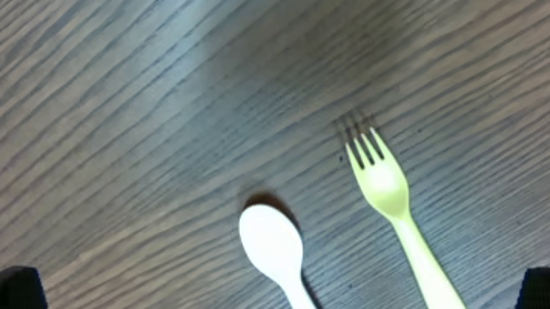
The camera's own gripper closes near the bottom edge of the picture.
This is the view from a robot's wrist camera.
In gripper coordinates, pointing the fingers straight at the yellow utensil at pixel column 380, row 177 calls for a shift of 0.06 m right and 0.08 m down.
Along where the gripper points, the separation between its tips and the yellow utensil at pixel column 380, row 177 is 0.17 m.
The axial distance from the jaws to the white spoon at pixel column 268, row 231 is 0.16 m.
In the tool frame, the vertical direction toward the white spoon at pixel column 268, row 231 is down.
